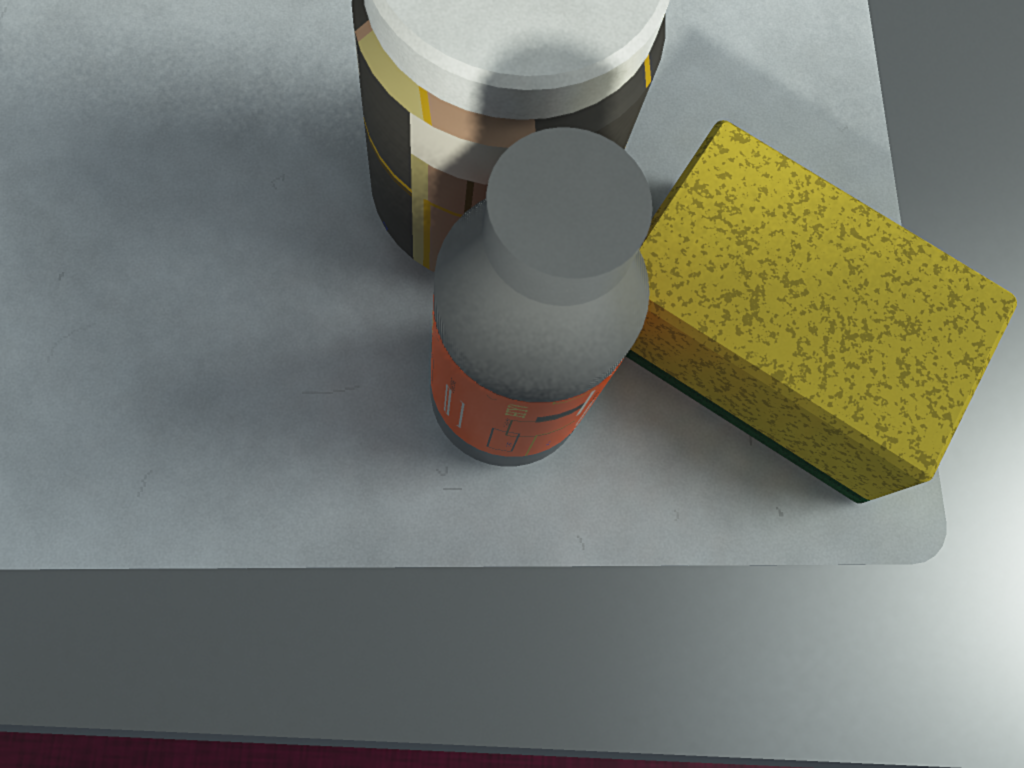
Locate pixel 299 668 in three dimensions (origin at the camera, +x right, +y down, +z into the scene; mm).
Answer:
(-59, 79, 250)

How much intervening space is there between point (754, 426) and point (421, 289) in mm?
112

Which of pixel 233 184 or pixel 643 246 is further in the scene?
pixel 233 184

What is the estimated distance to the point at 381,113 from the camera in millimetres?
218

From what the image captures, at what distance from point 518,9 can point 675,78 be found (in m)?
0.14

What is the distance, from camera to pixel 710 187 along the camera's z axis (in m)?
0.26

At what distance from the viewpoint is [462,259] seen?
7.17 inches

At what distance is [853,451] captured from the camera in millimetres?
249

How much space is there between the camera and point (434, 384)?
24.5 cm

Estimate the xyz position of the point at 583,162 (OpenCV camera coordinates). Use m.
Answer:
(0.013, -0.040, 0.162)

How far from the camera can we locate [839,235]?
0.26m

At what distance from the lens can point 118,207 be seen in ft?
0.93

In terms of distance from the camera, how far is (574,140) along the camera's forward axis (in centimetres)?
16.4

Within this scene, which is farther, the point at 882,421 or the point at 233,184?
the point at 233,184

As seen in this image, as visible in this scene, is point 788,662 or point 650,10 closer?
point 650,10

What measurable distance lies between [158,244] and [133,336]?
31mm

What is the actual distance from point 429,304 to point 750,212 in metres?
0.10
